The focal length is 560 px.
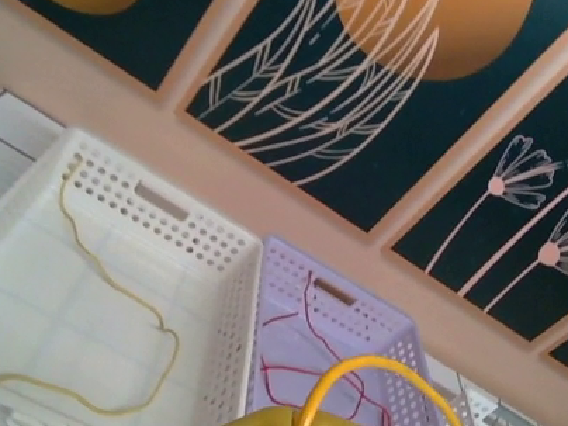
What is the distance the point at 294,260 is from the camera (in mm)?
703

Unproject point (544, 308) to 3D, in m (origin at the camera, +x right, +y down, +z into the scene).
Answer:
(0.409, 0.150, 0.863)

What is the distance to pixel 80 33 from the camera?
26.48 inches

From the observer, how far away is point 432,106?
0.70 meters

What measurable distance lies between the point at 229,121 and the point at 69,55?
0.691 feet

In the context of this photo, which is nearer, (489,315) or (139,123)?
(139,123)

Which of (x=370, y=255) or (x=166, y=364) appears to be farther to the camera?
(x=370, y=255)

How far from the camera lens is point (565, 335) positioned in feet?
2.91

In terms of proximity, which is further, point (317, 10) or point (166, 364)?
point (317, 10)

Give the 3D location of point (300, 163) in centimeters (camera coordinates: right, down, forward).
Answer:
(2.2, -6.5, 75.0)

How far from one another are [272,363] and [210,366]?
10.5cm

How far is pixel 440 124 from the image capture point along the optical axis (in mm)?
715

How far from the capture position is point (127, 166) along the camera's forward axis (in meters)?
0.62

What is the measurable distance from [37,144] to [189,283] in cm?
25.0

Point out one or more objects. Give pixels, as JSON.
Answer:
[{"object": "yellow cable", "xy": [364, 362]}]

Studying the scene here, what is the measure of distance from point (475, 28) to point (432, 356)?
51.8 cm

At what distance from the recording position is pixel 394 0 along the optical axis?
0.64 m

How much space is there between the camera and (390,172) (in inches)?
29.62
